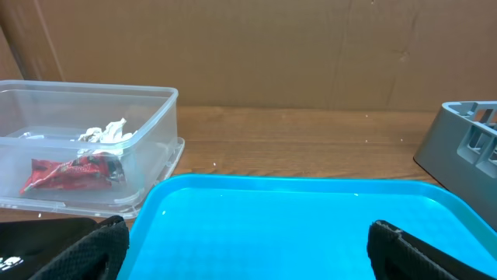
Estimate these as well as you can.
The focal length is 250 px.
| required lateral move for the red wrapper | Left. |
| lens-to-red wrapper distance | 30 cm. |
